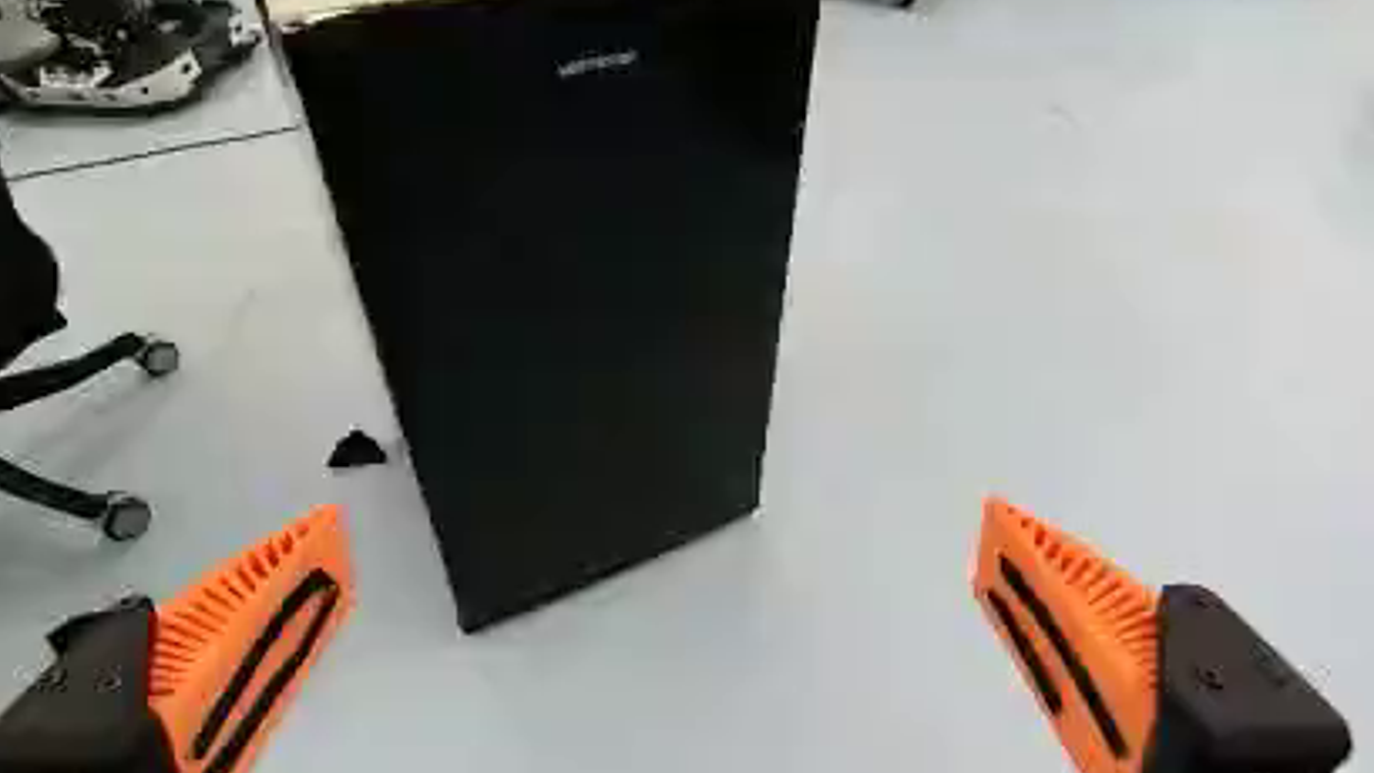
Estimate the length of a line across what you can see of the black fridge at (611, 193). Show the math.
Physical size ≈ 44.7 cm
Endpoints: (354, 274), (800, 134)
Size in the image = √((800 - 354)² + (274 - 134)²) = 467 px
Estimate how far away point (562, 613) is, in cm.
109.5
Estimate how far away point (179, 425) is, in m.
1.369
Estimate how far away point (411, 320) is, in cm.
72.5
